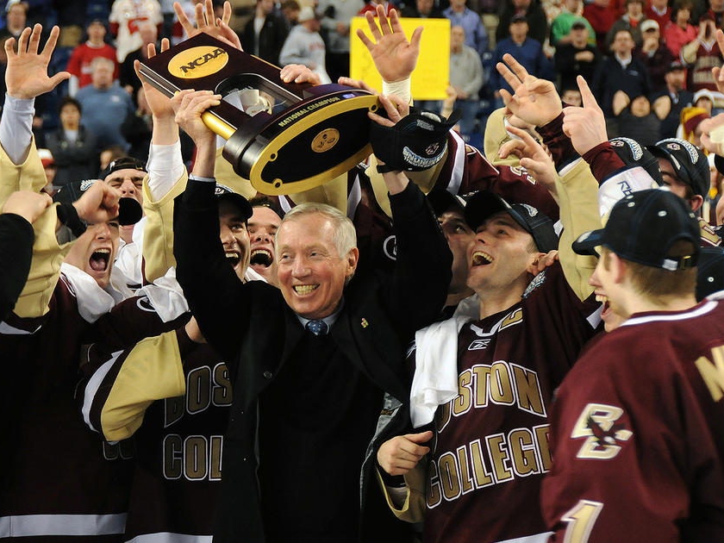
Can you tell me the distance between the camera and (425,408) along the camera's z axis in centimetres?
300

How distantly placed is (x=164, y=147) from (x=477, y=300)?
1233mm

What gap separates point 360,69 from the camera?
28.6 ft

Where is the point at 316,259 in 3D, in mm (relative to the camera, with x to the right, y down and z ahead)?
(-143, -37, 3200)

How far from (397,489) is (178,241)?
3.30 feet

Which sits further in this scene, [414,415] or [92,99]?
[92,99]

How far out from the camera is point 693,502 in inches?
87.7

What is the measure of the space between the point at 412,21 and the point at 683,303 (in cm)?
669

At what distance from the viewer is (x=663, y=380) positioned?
217cm

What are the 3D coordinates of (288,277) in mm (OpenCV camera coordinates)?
(-233, 20, 3201)

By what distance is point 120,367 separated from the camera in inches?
131

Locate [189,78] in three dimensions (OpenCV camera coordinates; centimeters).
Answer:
(-54, -61, 317)

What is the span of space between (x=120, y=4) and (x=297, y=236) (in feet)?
29.2

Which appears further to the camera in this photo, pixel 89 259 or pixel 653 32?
pixel 653 32

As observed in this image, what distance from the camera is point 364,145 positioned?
311 cm

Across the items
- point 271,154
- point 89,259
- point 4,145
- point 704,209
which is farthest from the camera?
point 704,209

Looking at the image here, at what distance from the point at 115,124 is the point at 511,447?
7.93 m

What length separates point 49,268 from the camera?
3.25 m

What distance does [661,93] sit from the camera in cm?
1110

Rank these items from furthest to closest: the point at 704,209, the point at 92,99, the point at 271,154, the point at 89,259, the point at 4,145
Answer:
the point at 92,99, the point at 704,209, the point at 89,259, the point at 4,145, the point at 271,154

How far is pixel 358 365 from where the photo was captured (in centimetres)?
312

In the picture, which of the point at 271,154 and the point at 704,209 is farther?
the point at 704,209

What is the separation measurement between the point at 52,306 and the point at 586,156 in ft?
6.13
